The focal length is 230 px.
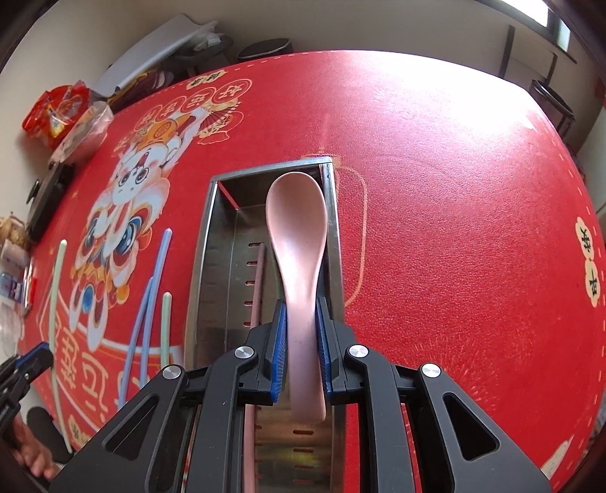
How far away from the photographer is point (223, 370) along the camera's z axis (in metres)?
0.069

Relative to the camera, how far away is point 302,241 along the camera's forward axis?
13.6 cm

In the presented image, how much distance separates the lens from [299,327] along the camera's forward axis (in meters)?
0.109

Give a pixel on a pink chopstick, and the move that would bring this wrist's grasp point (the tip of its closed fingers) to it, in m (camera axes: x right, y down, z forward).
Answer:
(258, 288), offset (-0.031, -0.009, 0.042)

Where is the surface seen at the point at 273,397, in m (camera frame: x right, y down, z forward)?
(-0.008, 0.047, 0.065)

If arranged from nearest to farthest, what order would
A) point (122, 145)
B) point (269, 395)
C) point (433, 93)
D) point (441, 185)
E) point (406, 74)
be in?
point (269, 395), point (441, 185), point (433, 93), point (406, 74), point (122, 145)

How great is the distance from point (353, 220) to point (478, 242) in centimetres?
11.0

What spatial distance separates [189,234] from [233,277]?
71 mm

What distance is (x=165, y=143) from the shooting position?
0.289m

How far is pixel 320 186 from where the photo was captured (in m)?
0.160

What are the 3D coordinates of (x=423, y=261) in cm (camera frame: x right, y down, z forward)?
(9.3, 0.7, 15.7)

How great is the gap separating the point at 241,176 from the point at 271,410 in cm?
17.3

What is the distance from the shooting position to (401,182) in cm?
18.5

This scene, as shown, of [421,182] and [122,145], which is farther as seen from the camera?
[122,145]

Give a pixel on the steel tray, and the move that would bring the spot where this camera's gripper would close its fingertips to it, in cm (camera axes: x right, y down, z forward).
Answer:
[201,242], offset (-6.8, -4.3, 2.2)

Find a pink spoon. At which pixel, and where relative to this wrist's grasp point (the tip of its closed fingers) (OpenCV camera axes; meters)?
(297,242), offset (-0.002, -0.042, 0.007)

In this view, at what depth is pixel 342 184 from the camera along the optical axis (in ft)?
0.639

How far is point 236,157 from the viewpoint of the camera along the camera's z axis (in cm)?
23.5

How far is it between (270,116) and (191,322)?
0.248m

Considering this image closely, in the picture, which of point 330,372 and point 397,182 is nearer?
point 330,372
